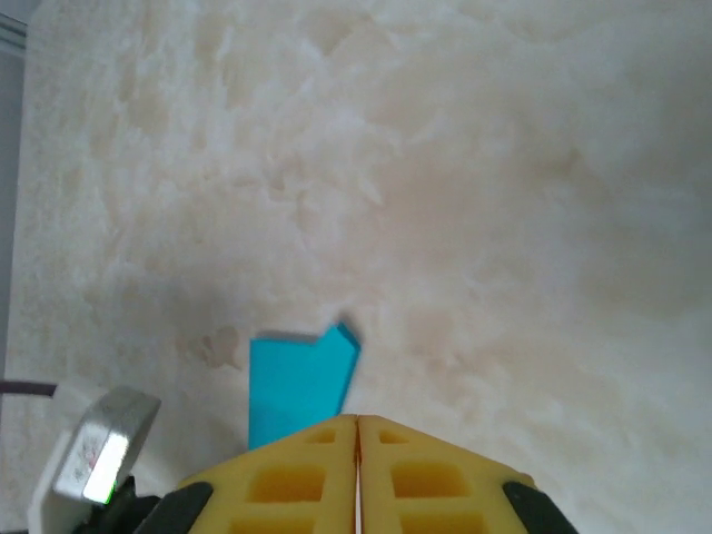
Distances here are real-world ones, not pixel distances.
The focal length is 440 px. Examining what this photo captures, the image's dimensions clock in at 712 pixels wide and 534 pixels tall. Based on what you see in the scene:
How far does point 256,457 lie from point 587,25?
0.173 m

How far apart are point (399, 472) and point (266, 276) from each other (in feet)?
0.642

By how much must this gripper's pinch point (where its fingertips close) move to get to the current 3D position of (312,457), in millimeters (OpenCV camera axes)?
(-8, -5, -22)

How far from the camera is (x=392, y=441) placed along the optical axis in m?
0.080

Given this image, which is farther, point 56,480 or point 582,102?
point 56,480

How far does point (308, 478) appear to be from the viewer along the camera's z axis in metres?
0.072

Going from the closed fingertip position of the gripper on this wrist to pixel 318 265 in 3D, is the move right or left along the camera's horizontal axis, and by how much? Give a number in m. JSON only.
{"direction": "left", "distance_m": 0.020}

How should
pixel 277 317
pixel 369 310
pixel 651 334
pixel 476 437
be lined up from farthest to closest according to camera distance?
pixel 277 317
pixel 369 310
pixel 476 437
pixel 651 334

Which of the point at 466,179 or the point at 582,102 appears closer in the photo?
the point at 582,102

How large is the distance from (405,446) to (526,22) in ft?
0.541

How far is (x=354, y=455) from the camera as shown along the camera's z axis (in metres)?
0.072

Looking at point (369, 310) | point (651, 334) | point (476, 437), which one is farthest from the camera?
point (369, 310)

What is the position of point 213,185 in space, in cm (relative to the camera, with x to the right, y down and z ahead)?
(-9.7, -5.9, 29.6)

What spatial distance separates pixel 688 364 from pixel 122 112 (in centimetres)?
44.8

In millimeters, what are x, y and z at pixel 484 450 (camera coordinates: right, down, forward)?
(49, 68, 167)

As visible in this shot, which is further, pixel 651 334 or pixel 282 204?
pixel 282 204

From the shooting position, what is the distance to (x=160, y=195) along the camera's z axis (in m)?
0.342

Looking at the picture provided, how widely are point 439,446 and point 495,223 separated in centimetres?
11.4

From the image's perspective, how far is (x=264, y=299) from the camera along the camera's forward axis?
0.255 m

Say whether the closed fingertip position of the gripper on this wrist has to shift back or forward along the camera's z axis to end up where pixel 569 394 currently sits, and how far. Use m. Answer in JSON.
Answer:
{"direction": "forward", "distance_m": 0.056}

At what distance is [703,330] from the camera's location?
12.7 cm

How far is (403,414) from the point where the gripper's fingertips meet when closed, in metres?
0.103

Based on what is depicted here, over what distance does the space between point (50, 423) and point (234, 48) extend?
0.439 m

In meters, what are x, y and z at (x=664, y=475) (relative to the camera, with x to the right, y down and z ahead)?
(0.094, 0.062, 0.131)

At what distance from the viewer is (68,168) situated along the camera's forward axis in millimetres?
484

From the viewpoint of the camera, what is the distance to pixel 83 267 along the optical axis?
1.428 feet

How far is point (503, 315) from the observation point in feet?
0.543
